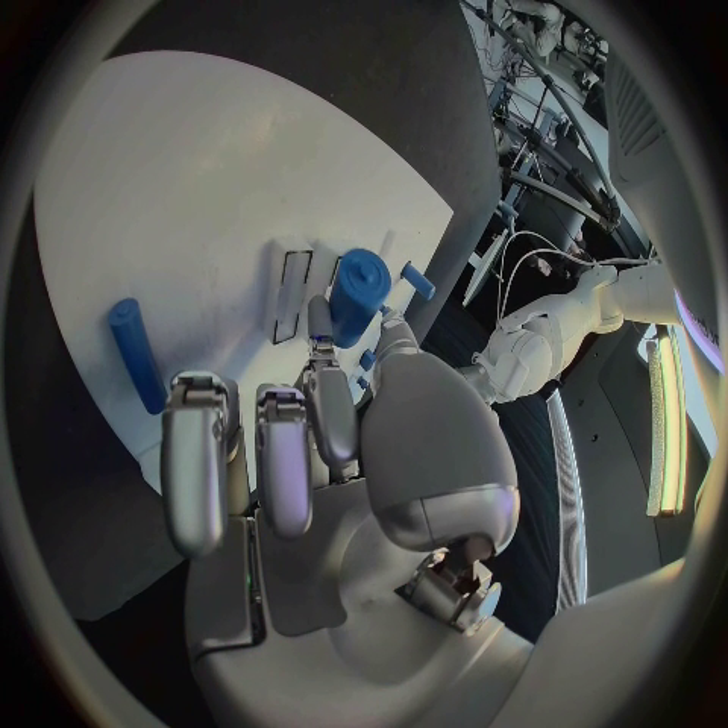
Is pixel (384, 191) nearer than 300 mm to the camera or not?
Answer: Yes.
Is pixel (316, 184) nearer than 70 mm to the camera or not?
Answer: No.
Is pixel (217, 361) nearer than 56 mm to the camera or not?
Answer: No.
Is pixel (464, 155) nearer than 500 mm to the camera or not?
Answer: Yes.
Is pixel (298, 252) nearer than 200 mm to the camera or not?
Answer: Yes.
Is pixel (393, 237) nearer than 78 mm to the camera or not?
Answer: No.
